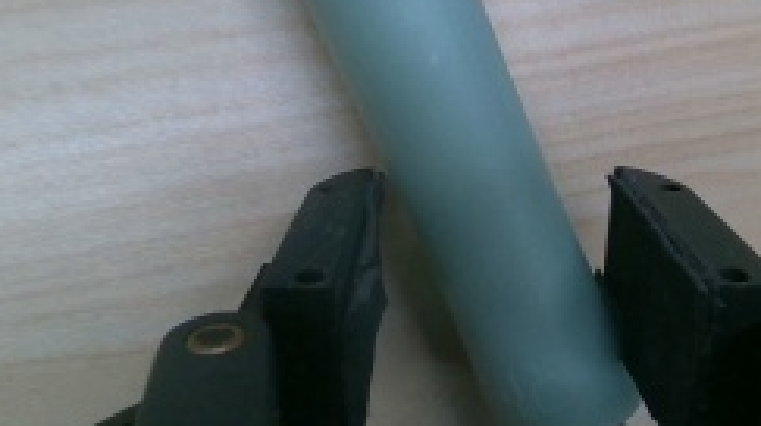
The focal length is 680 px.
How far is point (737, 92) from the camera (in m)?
0.133
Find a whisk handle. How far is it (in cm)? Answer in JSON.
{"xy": [455, 136], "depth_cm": 8.5}
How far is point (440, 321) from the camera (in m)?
0.116
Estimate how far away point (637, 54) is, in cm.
12.8
